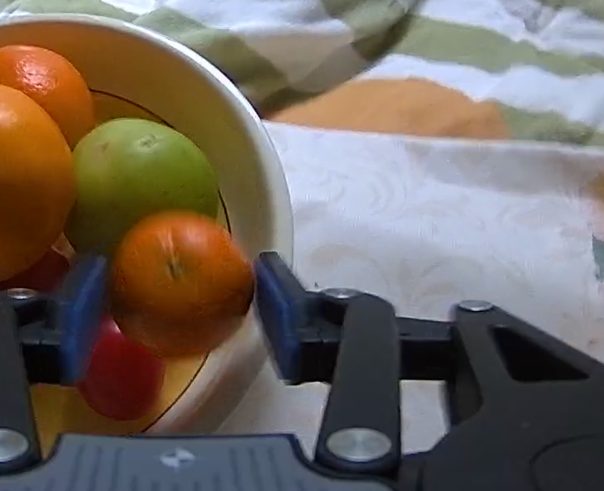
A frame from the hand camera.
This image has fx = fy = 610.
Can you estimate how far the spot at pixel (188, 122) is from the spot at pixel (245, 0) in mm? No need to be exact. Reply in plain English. Between the spot at pixel (245, 0) and the spot at pixel (188, 122), the distance is 257 millimeters.
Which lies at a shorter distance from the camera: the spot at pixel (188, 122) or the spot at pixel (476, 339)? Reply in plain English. The spot at pixel (188, 122) and the spot at pixel (476, 339) differ in depth, and the closer of them is the spot at pixel (476, 339).
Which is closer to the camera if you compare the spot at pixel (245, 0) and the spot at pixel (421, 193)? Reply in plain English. Of the spot at pixel (245, 0) and the spot at pixel (421, 193), the one in front from the camera's view is the spot at pixel (421, 193).
